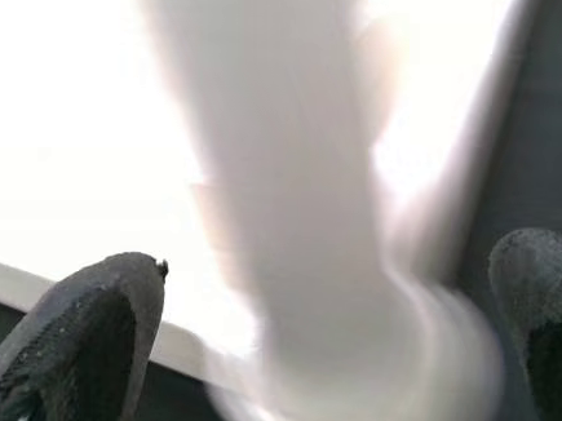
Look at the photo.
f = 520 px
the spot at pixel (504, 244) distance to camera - 96 mm.
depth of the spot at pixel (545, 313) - 81 mm.
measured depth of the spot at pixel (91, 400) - 71 mm.
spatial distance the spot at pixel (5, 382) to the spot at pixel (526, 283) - 79 mm.
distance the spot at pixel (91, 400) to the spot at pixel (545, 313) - 68 mm.
